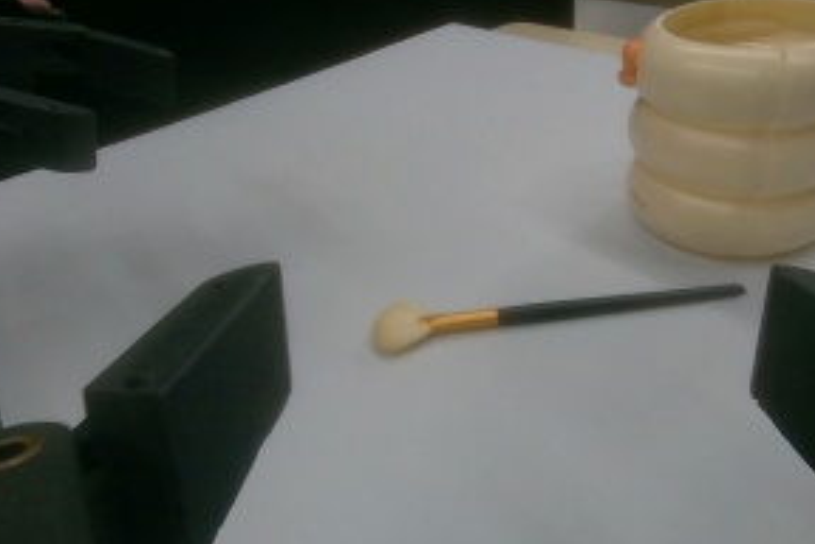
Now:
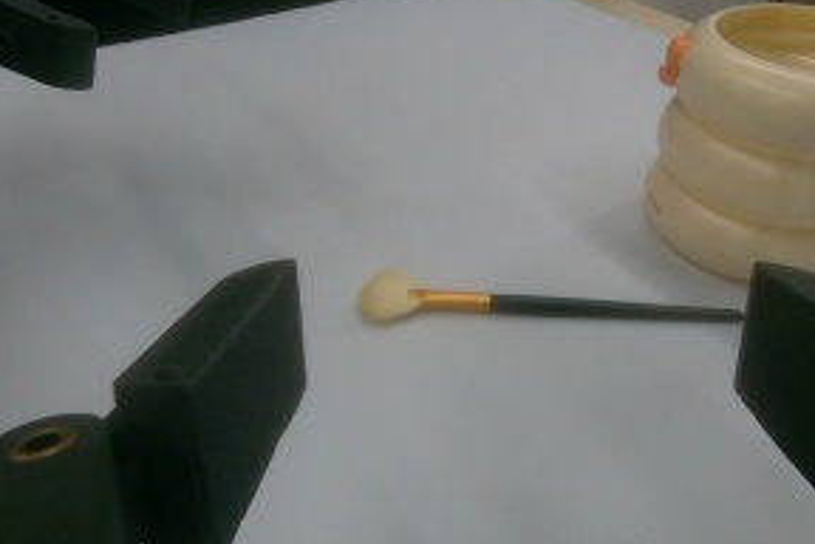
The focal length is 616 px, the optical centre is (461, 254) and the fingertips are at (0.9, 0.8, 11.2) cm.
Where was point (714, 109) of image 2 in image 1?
[676, 98]
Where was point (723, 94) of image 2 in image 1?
[681, 83]
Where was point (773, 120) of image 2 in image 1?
[732, 97]
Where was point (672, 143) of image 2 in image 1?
[643, 139]
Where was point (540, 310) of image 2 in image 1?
[546, 316]
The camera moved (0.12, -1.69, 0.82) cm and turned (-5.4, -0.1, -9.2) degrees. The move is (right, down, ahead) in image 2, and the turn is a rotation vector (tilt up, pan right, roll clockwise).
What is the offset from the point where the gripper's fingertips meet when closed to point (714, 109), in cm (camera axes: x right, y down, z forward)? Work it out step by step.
Same point in image 1: (676, 98)
Lens distortion: small
With the camera's turn undone = (676, 98) rotated by (5.4, 0.1, 9.2) degrees = (710, 73)
Shift in y = 73 − 109 = -36 px
Pixels from centre = 73 − 254 = -181 px
Depth = (focal length × move down − pixels from centre × move ahead) ÷ shift = (616 × (-1.69) − (-181) × 0.82) ÷ (-36) = (-1041.04 − (-148.42)) ÷ (-36) = -892.62 ÷ (-36) = 24.8 cm
Right of the camera = (x − centre x) × depth ÷ focal length = (714 − 461) × 24.8 ÷ 616 = 10.2 cm
Down from the camera = (y − centre y) × depth ÷ focal length = (109 − 254) × 24.8 ÷ 616 = -5.8 cm
From the fingertips = (right, down, depth) − fingertips = (10.2, -5.8, 24.8) − (0.9, 0.8, 11.2) = (9.3, -6.6, 13.6) cm
Between the fingers? no
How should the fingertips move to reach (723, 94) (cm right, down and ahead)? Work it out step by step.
Same point in image 1: (681, 83)
Lens distortion: small
With the camera's turn undone = (681, 83) rotated by (5.4, 0.1, 9.2) degrees = (718, 58)
Shift in y = 58 − 94 = -36 px
Pixels from centre = 58 − 254 = -196 px
Depth = (focal length × move down − pixels from centre × move ahead) ÷ shift = (616 × (-1.69) − (-196) × 0.82) ÷ (-36) = (-1041.04 − (-160.72)) ÷ (-36) = -880.32 ÷ (-36) = 24.5 cm
Right of the camera = (x − centre x) × depth ÷ focal length = (723 − 461) × 24.5 ÷ 616 = 10.4 cm
Down from the camera = (y − centre y) × depth ÷ focal length = (94 − 254) × 24.5 ÷ 616 = -6.4 cm
From the fingertips = (right, down, depth) − fingertips = (10.4, -6.4, 24.5) − (0.9, 0.8, 11.2) = (9.5, -7.2, 13.3) cm
Between the fingers? no
